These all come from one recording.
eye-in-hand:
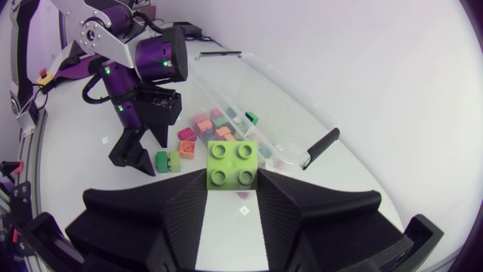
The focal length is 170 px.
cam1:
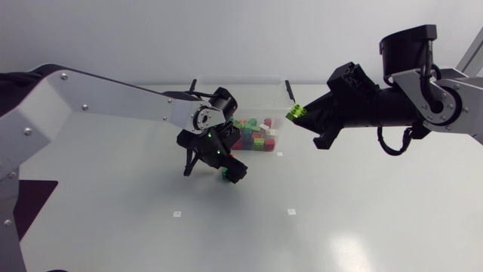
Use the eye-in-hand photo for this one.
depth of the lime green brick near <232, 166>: 10 cm.
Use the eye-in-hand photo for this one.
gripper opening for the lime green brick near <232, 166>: 3 cm.
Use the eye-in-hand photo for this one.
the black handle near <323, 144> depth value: 21 cm.
